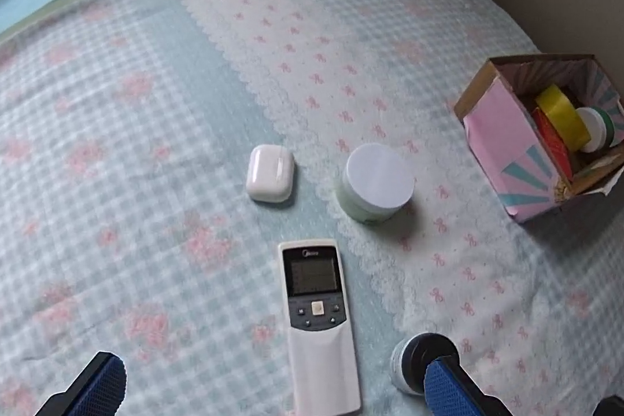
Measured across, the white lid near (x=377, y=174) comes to 6.8 cm.
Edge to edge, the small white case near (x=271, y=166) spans 4.3 cm.
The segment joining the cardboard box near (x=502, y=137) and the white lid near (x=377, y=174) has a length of 16.8 cm.
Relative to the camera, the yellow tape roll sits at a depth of 33.2 cm.
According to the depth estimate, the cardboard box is 32.4 cm from the camera.
